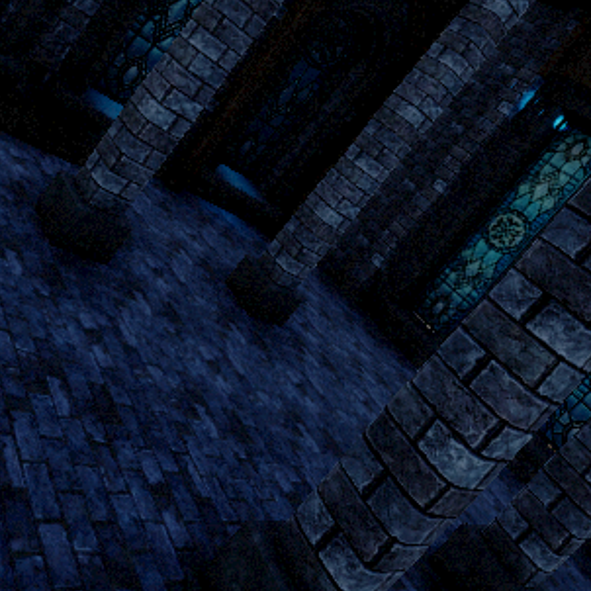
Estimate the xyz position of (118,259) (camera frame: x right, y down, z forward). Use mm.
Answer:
(-1965, -420, 6780)

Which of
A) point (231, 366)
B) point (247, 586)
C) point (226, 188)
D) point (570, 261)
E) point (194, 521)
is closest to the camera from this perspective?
point (570, 261)

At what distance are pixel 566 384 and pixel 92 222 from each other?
4314 millimetres

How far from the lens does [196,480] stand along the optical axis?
189 inches

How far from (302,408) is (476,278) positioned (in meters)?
6.38

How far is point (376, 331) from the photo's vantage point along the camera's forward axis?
12.7m

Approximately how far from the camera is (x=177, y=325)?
21.5 feet

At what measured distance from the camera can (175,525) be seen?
4.27 metres

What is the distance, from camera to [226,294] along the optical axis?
834cm

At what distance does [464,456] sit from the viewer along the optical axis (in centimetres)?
340

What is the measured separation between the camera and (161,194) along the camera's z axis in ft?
32.7

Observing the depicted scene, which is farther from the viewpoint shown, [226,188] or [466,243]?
[466,243]

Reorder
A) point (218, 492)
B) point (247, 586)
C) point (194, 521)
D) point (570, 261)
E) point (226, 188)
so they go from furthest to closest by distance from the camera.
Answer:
point (226, 188)
point (218, 492)
point (194, 521)
point (247, 586)
point (570, 261)

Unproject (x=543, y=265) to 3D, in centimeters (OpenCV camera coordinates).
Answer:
(123, -19, 334)

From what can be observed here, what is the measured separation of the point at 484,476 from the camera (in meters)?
3.58

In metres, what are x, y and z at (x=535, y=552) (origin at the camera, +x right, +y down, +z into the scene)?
(1.94, 2.04, 6.05)

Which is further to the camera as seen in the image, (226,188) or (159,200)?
(226,188)

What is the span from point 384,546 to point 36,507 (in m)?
1.83

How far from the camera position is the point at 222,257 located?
9535 mm

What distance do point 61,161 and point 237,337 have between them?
3.33m

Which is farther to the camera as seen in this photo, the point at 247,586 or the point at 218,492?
the point at 218,492

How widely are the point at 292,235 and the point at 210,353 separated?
2.30 m

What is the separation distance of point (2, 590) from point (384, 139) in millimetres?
6238
